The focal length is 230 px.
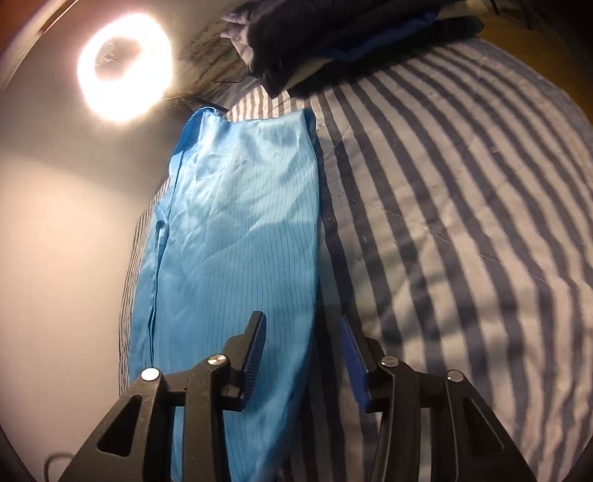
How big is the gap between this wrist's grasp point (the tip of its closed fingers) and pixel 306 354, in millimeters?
22

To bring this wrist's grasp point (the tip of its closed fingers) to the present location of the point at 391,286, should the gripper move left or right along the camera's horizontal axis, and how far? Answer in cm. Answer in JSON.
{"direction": "right", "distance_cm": 5.2}

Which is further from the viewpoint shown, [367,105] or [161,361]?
[161,361]

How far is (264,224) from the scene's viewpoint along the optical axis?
0.615 feet

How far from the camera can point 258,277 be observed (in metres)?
0.172

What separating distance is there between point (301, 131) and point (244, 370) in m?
0.197

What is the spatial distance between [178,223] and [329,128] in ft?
0.885

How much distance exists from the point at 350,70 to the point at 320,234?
0.714 feet

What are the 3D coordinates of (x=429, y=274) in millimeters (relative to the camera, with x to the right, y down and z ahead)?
(71, 9, 108)

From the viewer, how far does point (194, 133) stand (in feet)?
1.544

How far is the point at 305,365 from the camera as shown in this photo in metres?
0.128

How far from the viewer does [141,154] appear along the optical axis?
74.2 cm

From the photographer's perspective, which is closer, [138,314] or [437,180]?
[437,180]

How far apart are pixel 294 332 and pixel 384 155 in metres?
0.138

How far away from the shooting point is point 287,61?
0.172 m

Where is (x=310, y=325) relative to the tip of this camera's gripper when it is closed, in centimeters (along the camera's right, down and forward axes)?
(0.7, 0.5, 0.6)

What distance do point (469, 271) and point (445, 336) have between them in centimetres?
3.5

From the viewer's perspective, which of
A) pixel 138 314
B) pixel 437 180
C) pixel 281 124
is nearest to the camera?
pixel 437 180

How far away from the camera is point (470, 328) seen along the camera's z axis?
8.4 cm

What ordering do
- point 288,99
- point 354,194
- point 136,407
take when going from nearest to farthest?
point 136,407 < point 354,194 < point 288,99

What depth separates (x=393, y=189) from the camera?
0.136 meters

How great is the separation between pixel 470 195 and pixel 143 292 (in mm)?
482

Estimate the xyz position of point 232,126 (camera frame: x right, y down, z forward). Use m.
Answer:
(-0.115, -0.233, 0.348)

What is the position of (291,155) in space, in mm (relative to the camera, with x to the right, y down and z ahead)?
(-5, -93, 195)

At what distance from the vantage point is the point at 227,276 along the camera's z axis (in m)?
0.194

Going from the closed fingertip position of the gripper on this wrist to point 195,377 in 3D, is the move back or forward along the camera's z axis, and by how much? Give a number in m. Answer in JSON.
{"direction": "back", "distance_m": 0.065}

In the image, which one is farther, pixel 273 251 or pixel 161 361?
pixel 161 361
